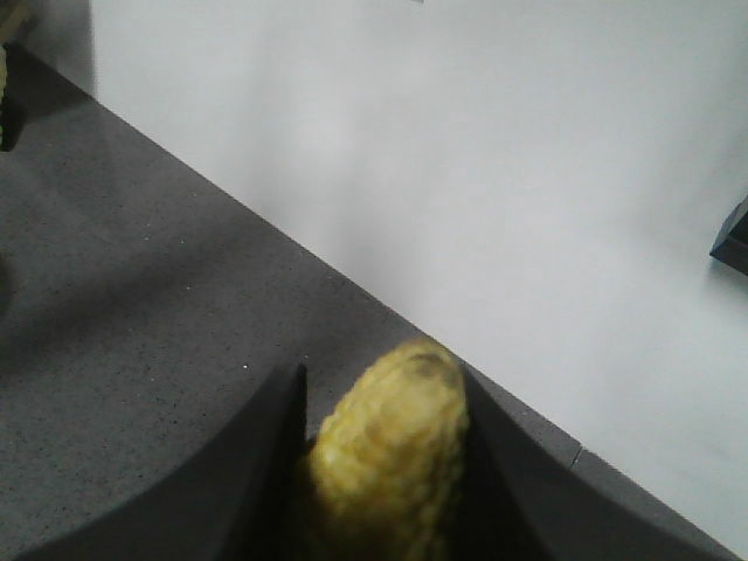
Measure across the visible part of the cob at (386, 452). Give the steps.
True span ≈ 2.3 cm
Edge pixels: (315, 443), (463, 462)
Span in pixels = √((463 − 315)² + (462 − 443)²) = 149 px
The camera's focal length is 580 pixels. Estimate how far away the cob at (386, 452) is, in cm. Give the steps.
Depth = focal length × true span ÷ span in pixels = 580 × 2.3 ÷ 149 = 9.0 cm
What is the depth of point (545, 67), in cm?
46.2
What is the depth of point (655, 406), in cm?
55.5
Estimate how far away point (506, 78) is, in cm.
48.5
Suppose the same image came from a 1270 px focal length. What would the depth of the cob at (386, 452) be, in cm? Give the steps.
Depth = focal length × true span ÷ span in pixels = 1270 × 2.3 ÷ 149 = 19.6 cm
